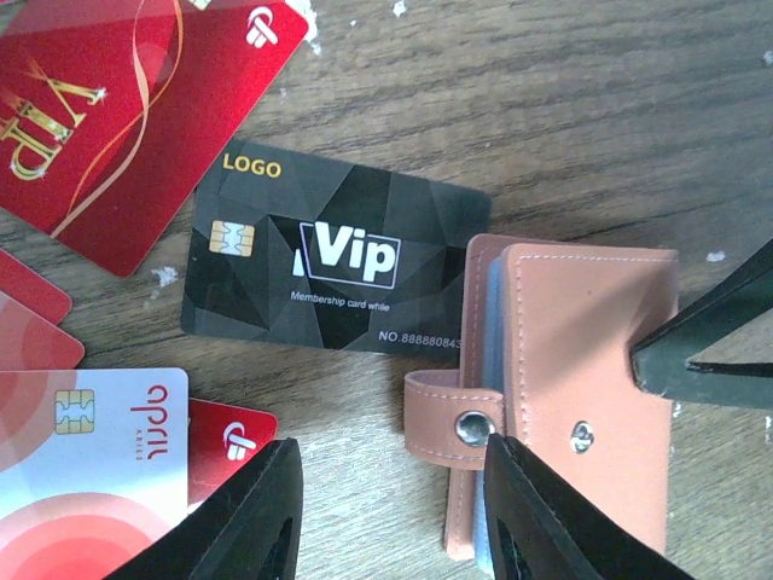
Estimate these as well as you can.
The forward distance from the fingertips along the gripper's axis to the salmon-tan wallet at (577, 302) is 5cm.
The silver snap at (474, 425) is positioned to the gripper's right.
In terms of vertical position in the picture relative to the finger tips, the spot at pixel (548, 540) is further down.
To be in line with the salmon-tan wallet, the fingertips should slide 5cm right.
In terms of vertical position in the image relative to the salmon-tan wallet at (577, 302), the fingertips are further down.
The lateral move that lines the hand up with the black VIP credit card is 2cm left.
